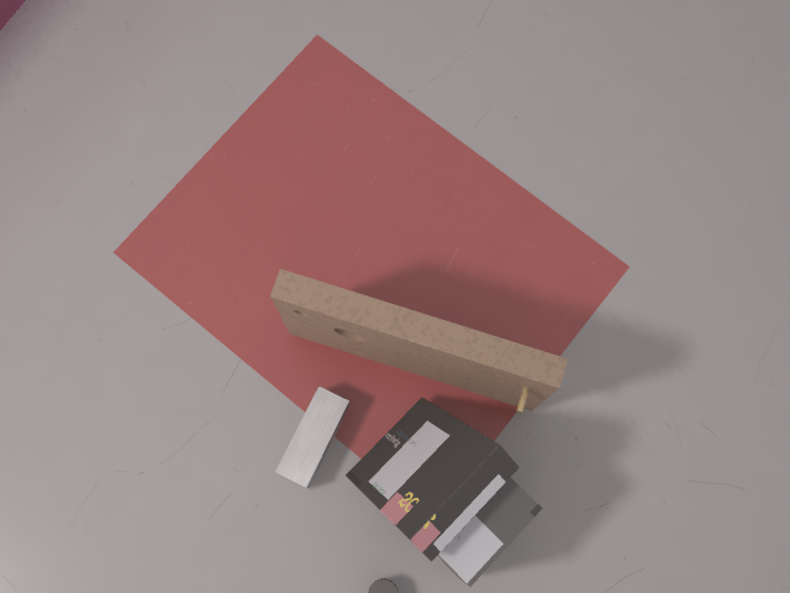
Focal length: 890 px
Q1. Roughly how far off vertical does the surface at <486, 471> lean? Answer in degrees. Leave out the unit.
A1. 58

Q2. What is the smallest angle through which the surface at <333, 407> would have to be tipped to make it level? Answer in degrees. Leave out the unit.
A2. 0

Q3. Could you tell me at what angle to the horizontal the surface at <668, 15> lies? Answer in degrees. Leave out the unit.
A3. 0

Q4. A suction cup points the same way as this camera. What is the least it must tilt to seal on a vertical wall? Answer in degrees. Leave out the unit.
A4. 75

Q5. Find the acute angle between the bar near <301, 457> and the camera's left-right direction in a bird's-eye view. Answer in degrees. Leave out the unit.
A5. 64

